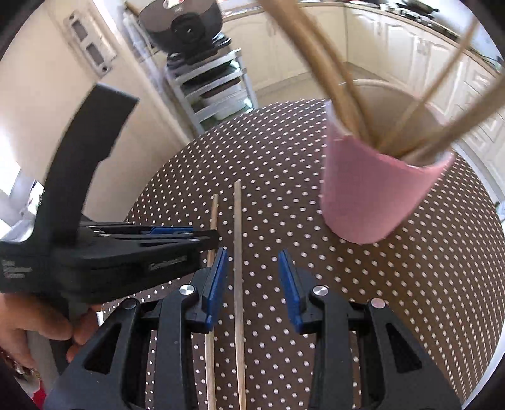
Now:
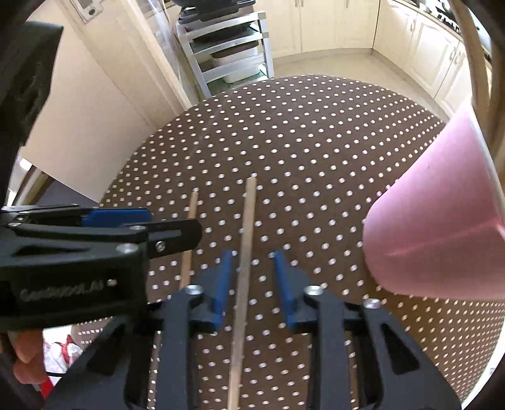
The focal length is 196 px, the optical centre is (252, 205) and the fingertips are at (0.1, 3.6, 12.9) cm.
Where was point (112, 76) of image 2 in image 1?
[126, 122]
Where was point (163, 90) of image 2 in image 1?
[165, 130]
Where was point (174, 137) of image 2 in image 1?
[176, 171]
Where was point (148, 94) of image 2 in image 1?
[153, 135]
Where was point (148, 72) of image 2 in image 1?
[152, 115]
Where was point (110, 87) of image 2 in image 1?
[124, 131]
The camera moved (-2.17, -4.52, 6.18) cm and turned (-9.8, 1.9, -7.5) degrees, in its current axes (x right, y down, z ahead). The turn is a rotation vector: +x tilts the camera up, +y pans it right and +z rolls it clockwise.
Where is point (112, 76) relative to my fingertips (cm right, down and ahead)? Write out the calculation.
In image 1: (126, 122)
Lens distortion: too large to triangulate
Depth by eye: about 13.9 cm
Right of the camera: about -15.7 cm
Down from the camera: about -14.5 cm
Offset = (right, down, depth) - fingertips = (-15.7, -14.5, 13.9) - (0.1, 3.6, 12.9) = (-15.8, -18.1, 1.0) cm
Is that point where the fingertips would close? no
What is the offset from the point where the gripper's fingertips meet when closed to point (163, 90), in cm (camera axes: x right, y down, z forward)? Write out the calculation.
In image 1: (165, 130)
Lens distortion: too large to triangulate
Depth by eye: about 19.9 cm
Right of the camera: about -11.4 cm
Down from the camera: about -14.9 cm
Offset = (right, down, depth) - fingertips = (-11.4, -14.9, 19.9) - (0.1, 3.6, 12.9) = (-11.5, -18.5, 7.0) cm
Is that point where the fingertips would close? no
